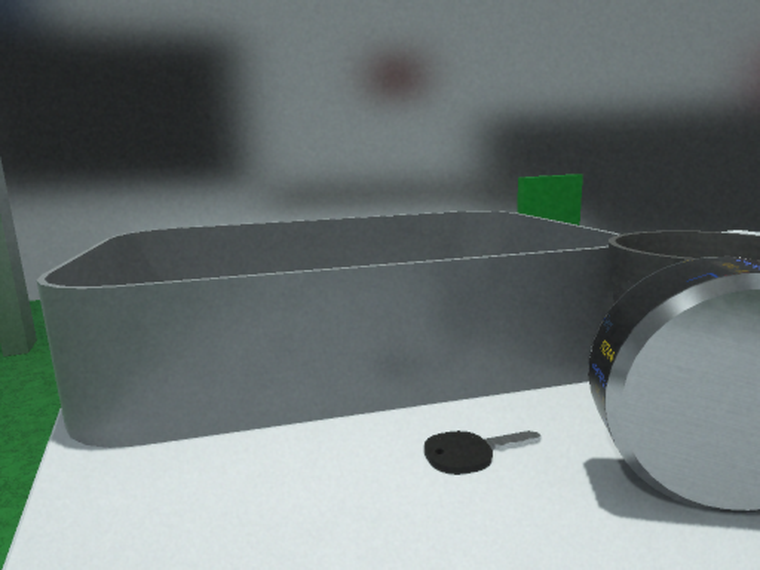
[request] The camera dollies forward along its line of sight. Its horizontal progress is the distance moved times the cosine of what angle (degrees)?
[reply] 14
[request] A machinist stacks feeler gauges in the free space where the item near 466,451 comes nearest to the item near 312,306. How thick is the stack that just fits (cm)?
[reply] 3
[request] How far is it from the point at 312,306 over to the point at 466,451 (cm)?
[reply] 9
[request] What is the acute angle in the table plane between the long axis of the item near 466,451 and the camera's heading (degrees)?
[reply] 75
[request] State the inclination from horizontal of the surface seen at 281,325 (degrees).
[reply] 90
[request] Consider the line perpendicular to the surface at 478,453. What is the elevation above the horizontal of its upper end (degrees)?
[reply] 90
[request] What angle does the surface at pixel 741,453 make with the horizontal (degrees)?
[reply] 90
